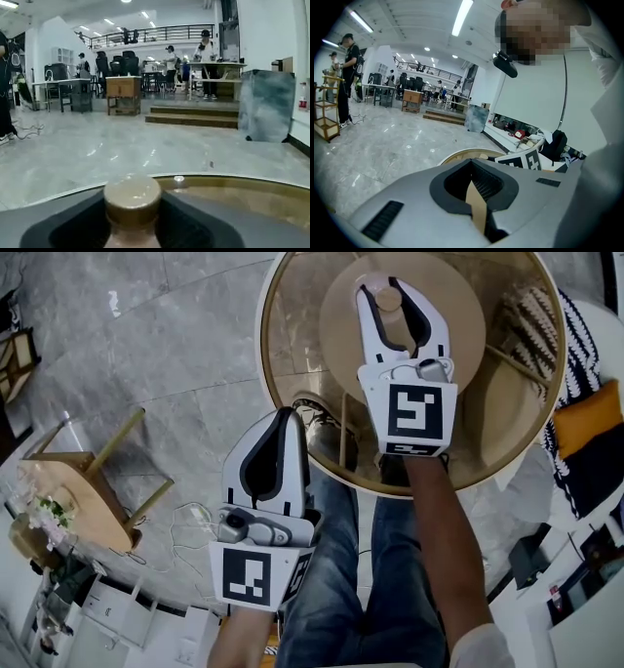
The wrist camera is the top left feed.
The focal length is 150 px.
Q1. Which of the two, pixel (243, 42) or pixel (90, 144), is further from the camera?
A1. pixel (243, 42)

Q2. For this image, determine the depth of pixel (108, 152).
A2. roughly 1.34 m

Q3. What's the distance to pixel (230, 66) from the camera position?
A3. roughly 2.67 m

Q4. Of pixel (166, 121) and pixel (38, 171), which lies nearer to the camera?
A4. pixel (38, 171)

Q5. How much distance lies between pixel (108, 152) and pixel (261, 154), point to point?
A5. roughly 1.41 m

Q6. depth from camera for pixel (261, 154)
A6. roughly 1.29 m

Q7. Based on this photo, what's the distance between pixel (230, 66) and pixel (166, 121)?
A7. roughly 1.67 m

